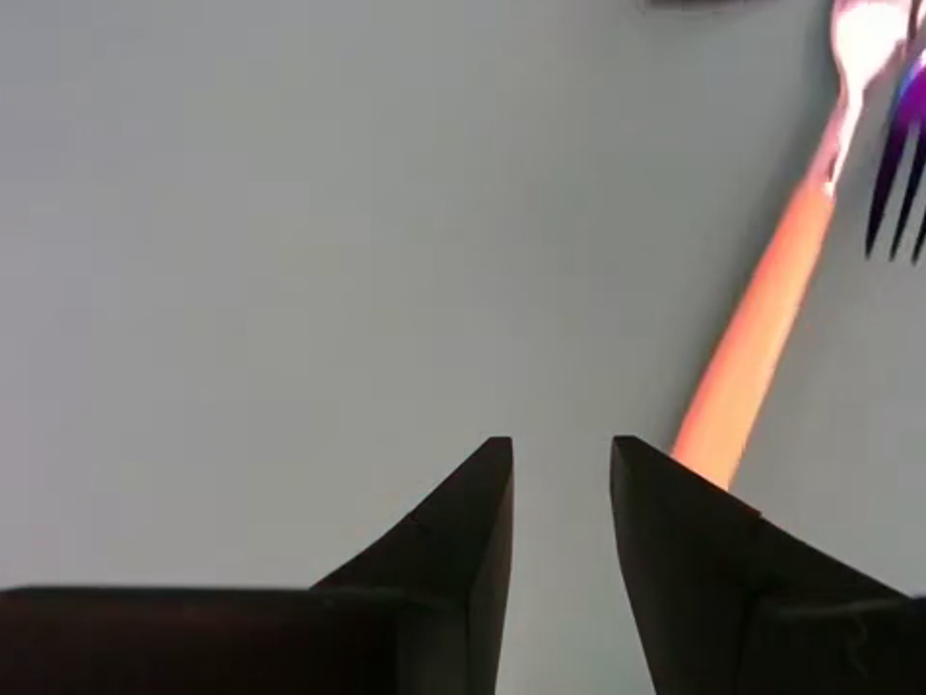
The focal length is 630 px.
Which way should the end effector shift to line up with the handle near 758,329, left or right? right
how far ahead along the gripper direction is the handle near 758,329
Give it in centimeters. around 8.1 cm
